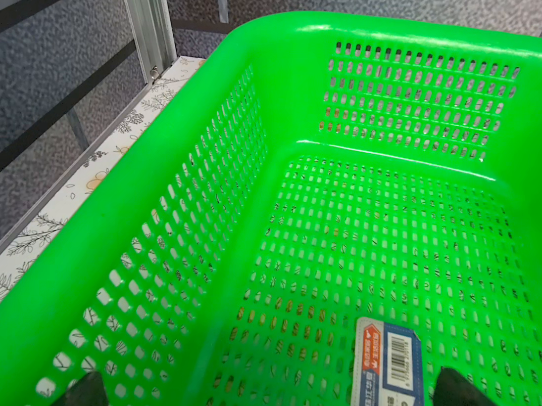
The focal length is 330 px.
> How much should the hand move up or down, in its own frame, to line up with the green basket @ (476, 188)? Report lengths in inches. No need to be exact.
down by 1 inch
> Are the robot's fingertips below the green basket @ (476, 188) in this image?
yes
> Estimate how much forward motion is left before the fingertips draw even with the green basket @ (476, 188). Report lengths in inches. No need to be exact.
7 inches
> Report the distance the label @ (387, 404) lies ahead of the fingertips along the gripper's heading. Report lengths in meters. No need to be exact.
0.04 meters
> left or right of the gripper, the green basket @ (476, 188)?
right
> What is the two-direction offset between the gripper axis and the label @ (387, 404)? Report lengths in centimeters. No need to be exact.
right by 6 centimeters and down by 7 centimeters
